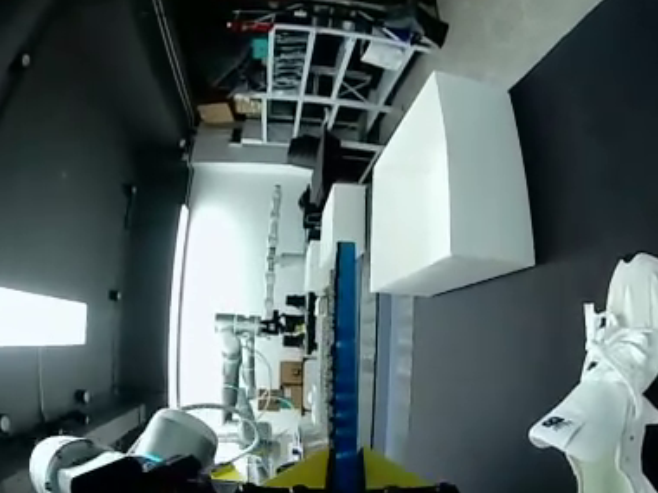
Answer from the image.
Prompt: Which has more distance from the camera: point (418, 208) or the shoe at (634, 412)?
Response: That would be point (418, 208).

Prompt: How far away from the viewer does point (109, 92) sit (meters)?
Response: That's 3.311 m.

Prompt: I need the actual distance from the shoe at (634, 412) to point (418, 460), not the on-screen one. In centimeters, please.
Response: Best guess: 68.9 cm.

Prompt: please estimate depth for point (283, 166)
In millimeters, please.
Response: Close to 5049 mm.

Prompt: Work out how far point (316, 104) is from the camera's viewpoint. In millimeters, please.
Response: 4566 mm or so.

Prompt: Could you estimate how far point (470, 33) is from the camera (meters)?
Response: Close to 2.170 m.

